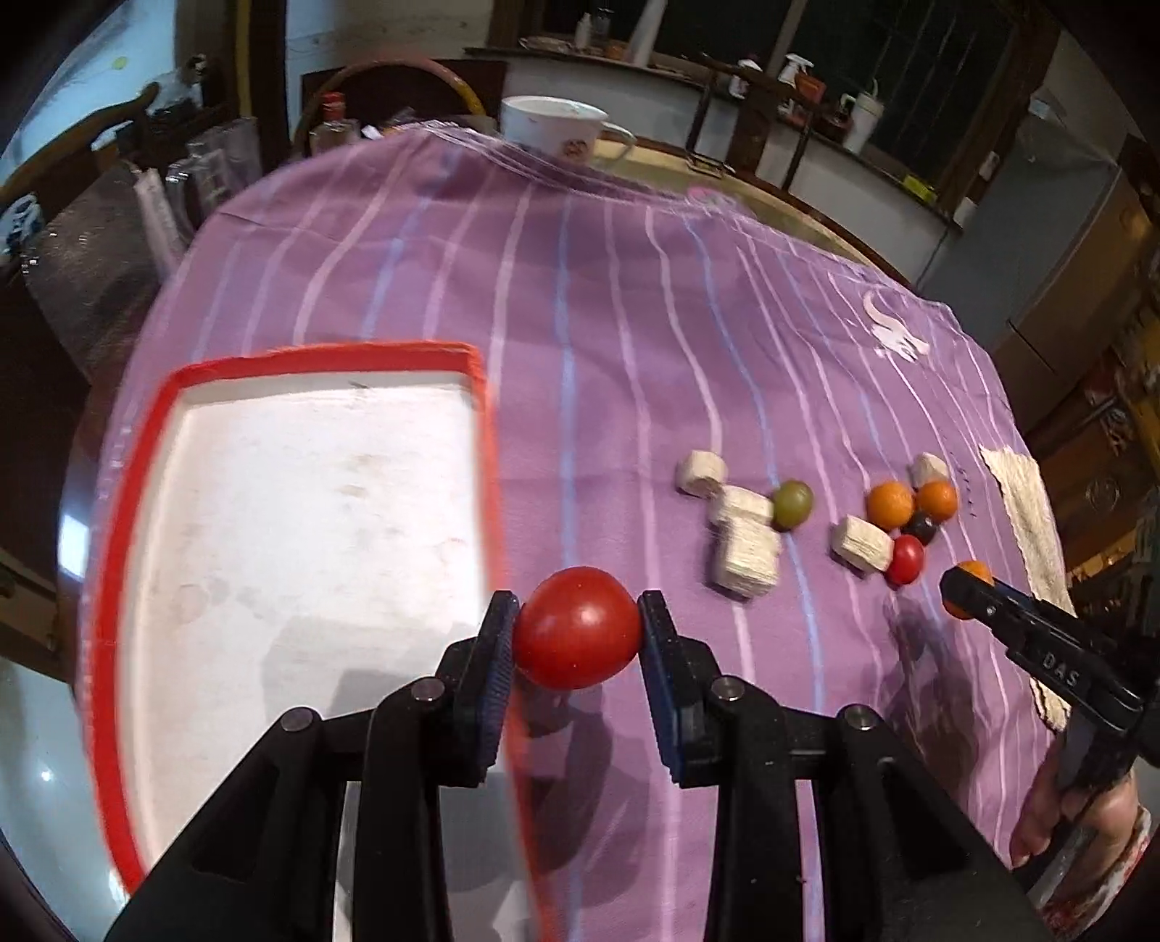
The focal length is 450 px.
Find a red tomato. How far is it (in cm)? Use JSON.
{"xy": [578, 629], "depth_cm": 10.2}
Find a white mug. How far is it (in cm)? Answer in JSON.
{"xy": [565, 129], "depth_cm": 31.0}
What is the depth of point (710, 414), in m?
0.259
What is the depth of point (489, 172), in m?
0.324
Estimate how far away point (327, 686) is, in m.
0.150
